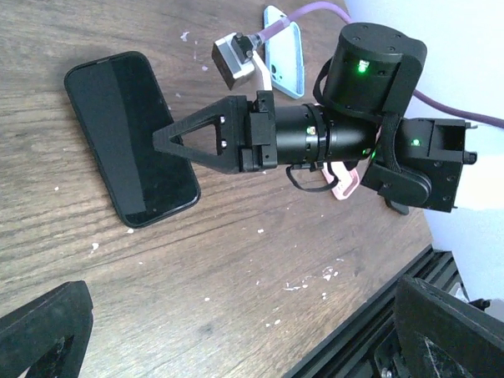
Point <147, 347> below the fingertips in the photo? yes
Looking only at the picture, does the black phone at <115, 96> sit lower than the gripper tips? no
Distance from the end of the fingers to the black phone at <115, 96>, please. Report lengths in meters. 0.253 m
